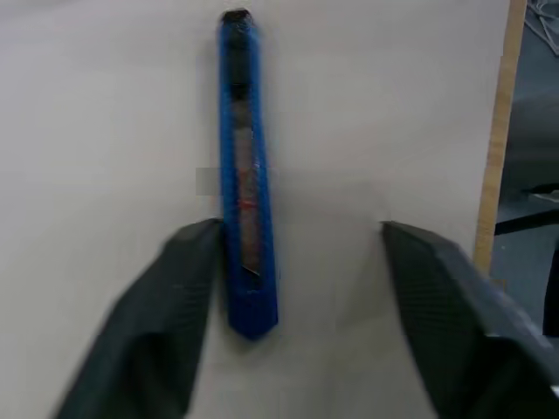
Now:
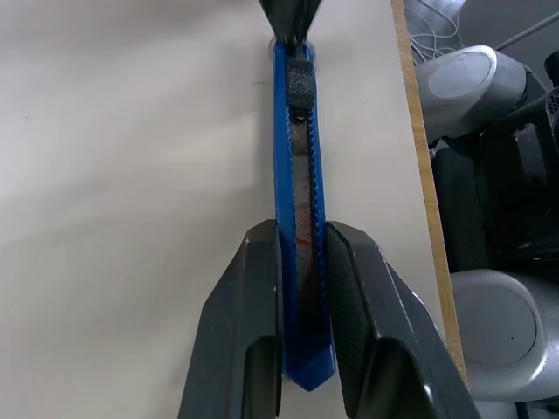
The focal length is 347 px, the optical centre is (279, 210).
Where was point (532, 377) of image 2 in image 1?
out of view
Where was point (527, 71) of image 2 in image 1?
out of view
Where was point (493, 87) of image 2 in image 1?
out of view
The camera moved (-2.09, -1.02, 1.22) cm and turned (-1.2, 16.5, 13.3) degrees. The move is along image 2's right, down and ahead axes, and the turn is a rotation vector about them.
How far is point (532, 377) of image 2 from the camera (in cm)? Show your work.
In image 1: out of view, so can't triangulate
Depth by eye ≈ 25.2 cm
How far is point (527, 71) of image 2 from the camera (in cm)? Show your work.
In image 1: out of view, so can't triangulate
Depth by eye ≈ 33.7 cm
